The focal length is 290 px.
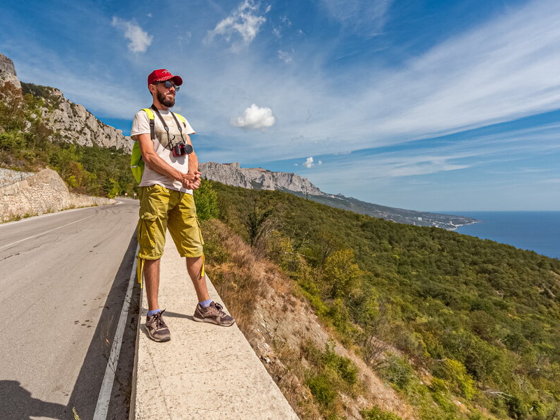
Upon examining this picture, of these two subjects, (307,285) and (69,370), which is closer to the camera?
(69,370)

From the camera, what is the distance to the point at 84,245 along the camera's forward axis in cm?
905

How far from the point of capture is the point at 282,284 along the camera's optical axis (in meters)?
8.18

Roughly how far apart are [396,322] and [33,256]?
16266 millimetres

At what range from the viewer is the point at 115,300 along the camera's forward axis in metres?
4.90

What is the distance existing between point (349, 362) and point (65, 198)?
2300cm

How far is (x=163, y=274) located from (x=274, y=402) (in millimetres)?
3436

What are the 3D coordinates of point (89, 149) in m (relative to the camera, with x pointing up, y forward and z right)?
(14.47, 75.88, -44.92)

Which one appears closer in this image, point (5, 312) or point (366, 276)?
point (5, 312)

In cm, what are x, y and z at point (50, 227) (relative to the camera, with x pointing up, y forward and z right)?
(-72, 1247, -883)

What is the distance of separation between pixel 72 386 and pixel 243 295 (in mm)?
2728

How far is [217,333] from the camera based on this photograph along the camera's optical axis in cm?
304

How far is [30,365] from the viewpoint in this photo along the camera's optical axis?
10.2ft

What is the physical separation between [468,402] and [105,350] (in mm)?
13505

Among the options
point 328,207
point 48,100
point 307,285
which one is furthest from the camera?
point 48,100

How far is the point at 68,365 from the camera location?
316 cm

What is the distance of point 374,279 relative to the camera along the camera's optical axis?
25.4m

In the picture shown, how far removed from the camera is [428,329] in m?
17.9

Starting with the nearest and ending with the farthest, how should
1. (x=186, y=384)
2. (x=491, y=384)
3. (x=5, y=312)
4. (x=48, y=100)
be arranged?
(x=186, y=384), (x=5, y=312), (x=491, y=384), (x=48, y=100)

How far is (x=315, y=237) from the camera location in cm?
2086

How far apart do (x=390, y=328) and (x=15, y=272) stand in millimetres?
13833

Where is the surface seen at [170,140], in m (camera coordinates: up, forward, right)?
(0.66, 2.92, -1.00)

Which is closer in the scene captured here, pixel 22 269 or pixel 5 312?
pixel 5 312
